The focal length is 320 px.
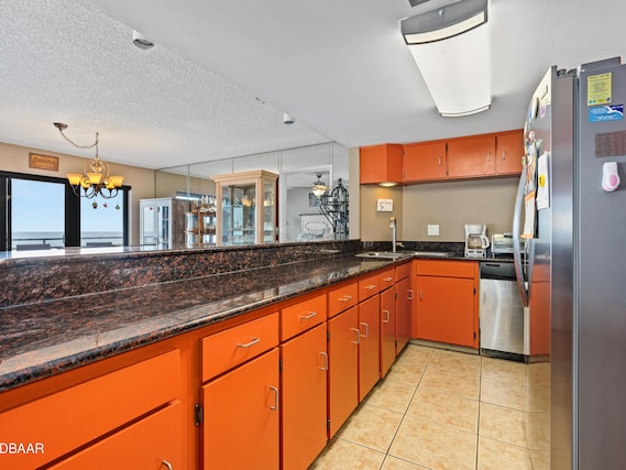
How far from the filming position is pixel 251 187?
5.09m

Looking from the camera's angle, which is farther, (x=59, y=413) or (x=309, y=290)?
(x=309, y=290)

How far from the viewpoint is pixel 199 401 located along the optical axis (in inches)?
36.7

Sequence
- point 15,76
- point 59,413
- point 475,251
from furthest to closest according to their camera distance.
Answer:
point 475,251 → point 15,76 → point 59,413

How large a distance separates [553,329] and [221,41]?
1.96 metres

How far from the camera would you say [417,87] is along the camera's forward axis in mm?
2206

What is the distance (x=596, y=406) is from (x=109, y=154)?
609cm

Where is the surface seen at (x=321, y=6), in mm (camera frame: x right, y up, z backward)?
(37, 989, -1394)

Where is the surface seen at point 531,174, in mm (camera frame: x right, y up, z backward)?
(1007, 279, -1505)

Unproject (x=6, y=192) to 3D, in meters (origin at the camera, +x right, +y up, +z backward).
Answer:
(-4.29, 0.60, -4.41)

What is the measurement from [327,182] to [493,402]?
3542 mm

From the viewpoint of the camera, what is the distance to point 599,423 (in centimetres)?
111

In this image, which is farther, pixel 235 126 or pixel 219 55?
pixel 235 126

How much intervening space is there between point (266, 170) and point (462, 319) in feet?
11.4

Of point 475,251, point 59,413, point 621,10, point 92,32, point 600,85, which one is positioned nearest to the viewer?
point 59,413

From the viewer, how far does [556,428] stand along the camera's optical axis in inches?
48.9

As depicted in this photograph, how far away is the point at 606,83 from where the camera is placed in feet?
3.61

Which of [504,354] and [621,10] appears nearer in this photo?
[621,10]

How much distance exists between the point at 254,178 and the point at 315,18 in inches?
140

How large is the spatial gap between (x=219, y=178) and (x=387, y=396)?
4.21 metres

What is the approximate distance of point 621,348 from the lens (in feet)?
3.57

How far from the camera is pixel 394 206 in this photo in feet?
12.7

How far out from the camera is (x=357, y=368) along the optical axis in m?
1.96
